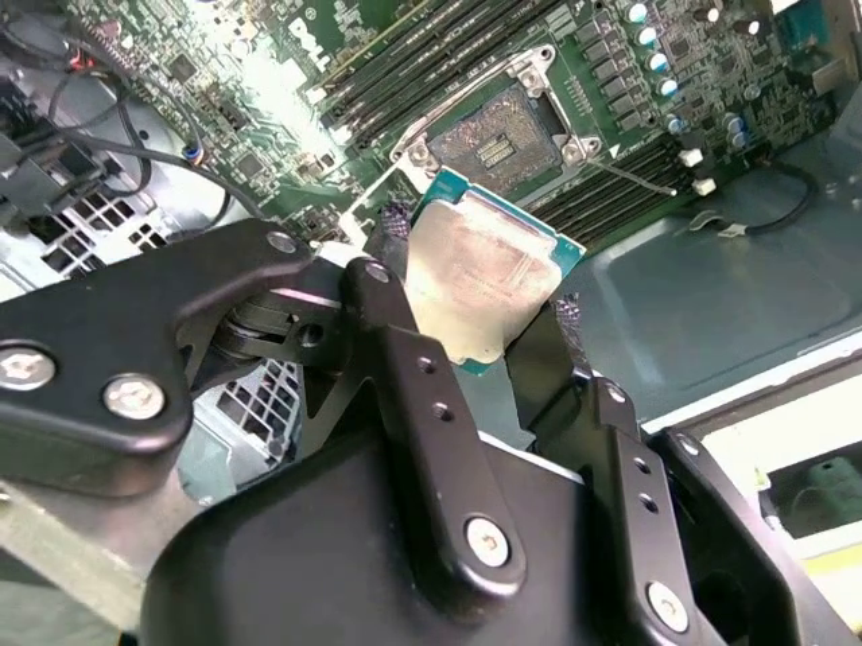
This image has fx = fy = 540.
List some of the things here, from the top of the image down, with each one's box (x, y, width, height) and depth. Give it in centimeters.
green motherboard: [67, 0, 767, 249], 28.8 cm
black RAM slot: [352, 0, 207, 149], 29.1 cm
black RAM slot: [325, 0, 153, 118], 27.7 cm
black RAM slot: [330, 0, 190, 127], 27.4 cm
black cable: [5, 23, 200, 128], 27.1 cm
black cable: [16, 69, 116, 78], 28.6 cm
metal CPU socket: [427, 85, 136, 110], 29.6 cm
black cable: [105, 104, 49, 94], 29.8 cm
black cable: [63, 132, 204, 97], 31.0 cm
black cable: [745, 160, 75, 76], 25.5 cm
black RAM slot: [568, 194, 104, 54], 31.1 cm

